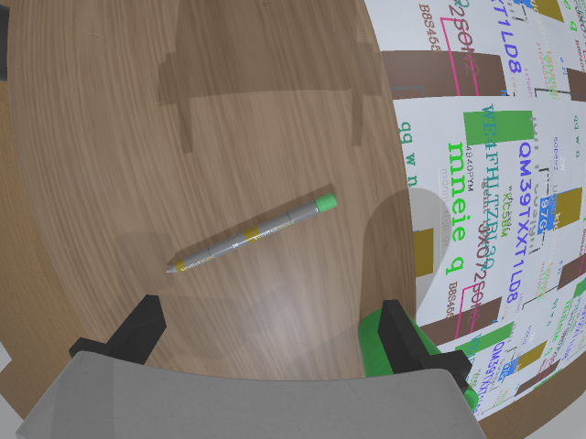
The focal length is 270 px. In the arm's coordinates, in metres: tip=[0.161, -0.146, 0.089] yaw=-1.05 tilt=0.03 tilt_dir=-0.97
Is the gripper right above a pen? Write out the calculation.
Pen: pixel (255, 233)
Going straight down, the gripper lands at: (274, 244)
Gap right in the image: about -0.012 m
Gap up in the image: about 0.011 m
Image right, in the arm's axes = (cos(yaw), sin(yaw)) = (cos(-1.05), sin(-1.05)) = (0.498, -0.867)
Image up, in the arm's axes = (-sin(yaw), cos(yaw)) = (0.867, 0.498)
Move = gap right * image right + gap up * image up = -0.012 * (0.498, -0.867) + 0.011 * (0.867, 0.498) = (0.004, 0.016) m
Target = tip + move = (0.161, -0.146) + (0.004, 0.016) = (0.165, -0.130) m
Length of the move = sqrt(0.004^2 + 0.016^2) = 0.016 m
Lined up (within 0.02 m)? 0.016 < 0.02, so yes
